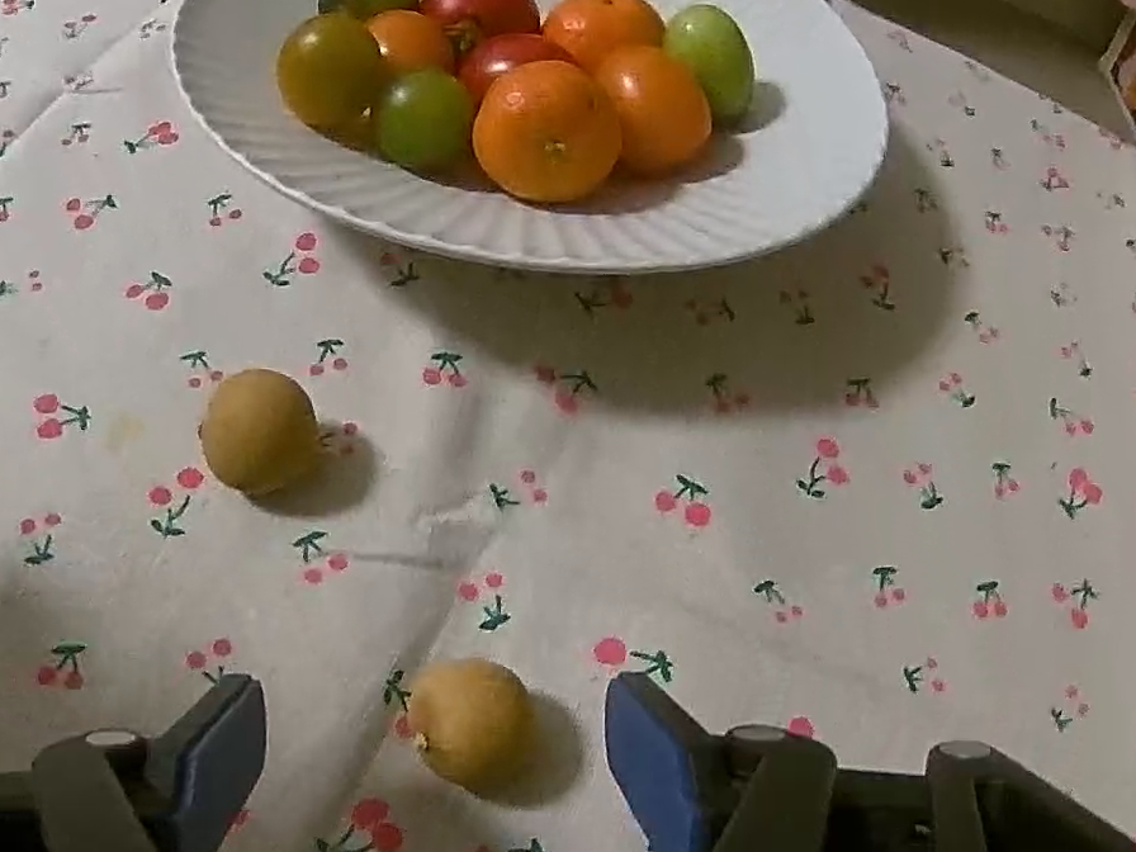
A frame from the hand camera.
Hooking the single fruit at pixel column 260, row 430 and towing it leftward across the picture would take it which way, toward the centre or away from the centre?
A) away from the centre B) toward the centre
A

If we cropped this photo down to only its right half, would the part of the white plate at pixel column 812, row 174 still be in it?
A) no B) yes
B

